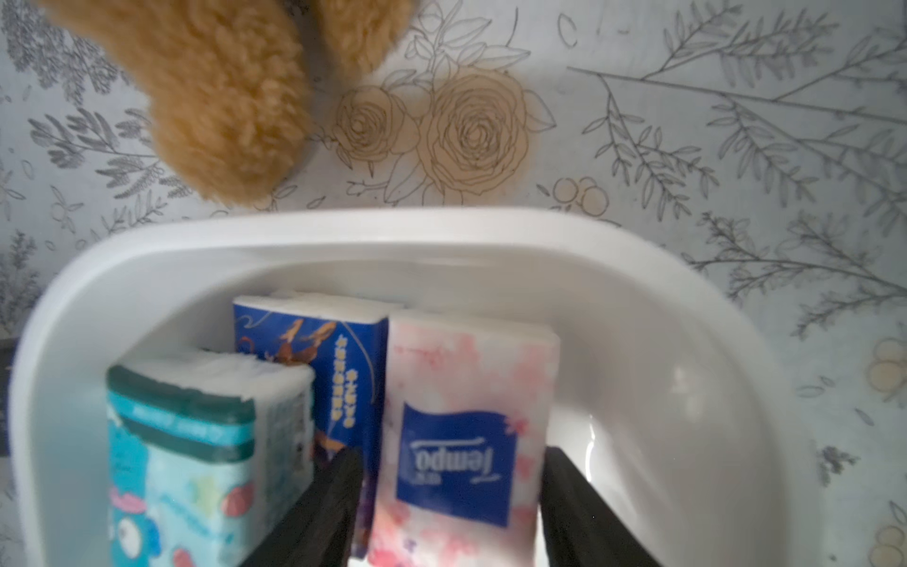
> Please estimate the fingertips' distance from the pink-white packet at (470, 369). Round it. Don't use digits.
three centimetres
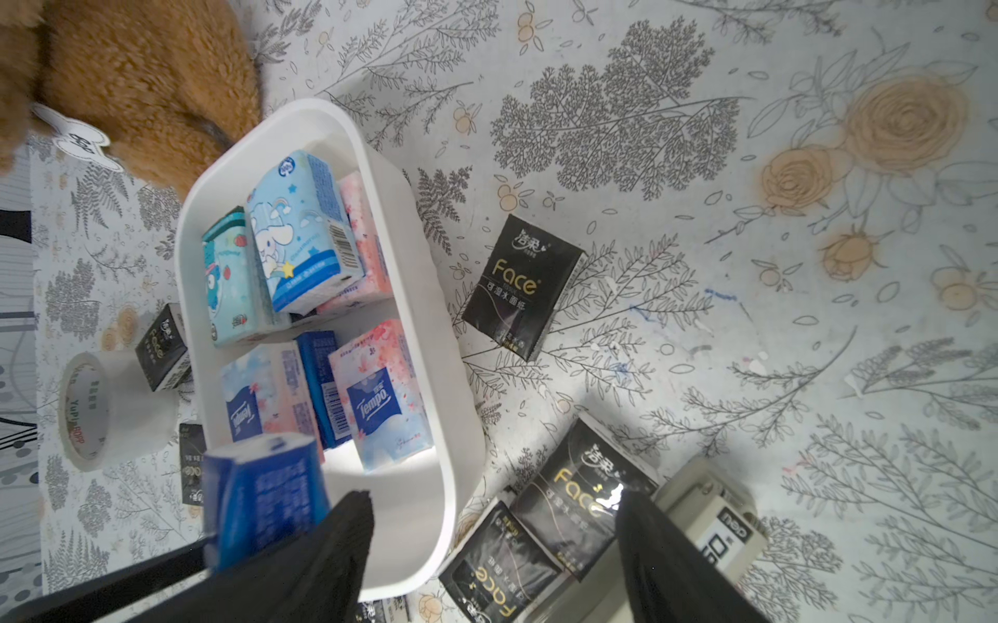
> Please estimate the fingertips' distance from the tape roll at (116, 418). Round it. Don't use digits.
thirty-nine centimetres
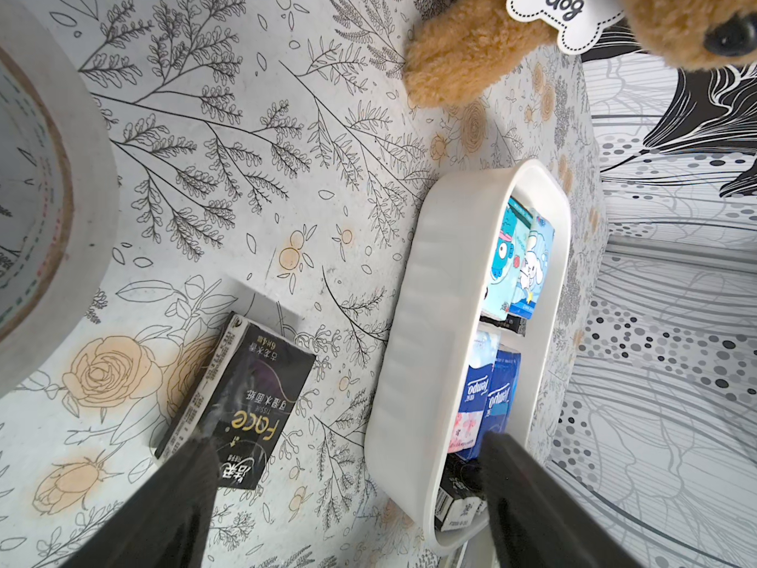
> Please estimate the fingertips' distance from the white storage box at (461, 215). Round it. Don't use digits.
seventeen centimetres
